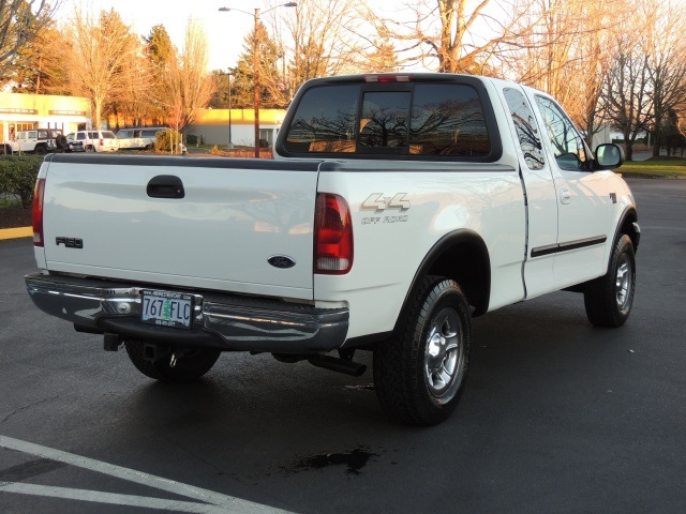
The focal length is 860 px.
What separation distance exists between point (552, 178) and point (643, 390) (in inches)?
63.6

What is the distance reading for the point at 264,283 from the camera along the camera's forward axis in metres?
4.18

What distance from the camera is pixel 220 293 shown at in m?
4.36

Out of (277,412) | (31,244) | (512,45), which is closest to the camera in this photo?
(277,412)

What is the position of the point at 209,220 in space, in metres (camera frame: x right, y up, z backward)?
(-0.67, 0.19, -4.30)

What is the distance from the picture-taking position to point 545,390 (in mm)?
5773

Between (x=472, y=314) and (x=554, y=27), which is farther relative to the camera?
(x=554, y=27)

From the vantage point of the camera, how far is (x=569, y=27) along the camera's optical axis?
2186 cm

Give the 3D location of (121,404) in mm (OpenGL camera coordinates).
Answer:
(-1398, -931, -5414)

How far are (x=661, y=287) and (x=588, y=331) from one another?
282cm

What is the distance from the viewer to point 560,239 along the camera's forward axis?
20.7ft

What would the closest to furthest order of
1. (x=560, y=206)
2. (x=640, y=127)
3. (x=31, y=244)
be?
(x=560, y=206), (x=31, y=244), (x=640, y=127)

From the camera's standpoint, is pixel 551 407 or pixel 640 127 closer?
pixel 551 407

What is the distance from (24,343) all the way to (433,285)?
3.85 meters

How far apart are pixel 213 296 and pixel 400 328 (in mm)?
1024

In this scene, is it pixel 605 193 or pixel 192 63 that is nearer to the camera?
pixel 605 193

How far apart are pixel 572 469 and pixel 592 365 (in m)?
2.22

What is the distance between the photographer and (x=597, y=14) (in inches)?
885

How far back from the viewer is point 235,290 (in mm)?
4270

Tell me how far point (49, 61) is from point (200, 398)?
256 feet

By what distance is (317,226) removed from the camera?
4.05 metres

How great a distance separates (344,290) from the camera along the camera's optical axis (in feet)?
13.5

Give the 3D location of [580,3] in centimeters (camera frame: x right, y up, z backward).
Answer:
(608, 649, -2194)
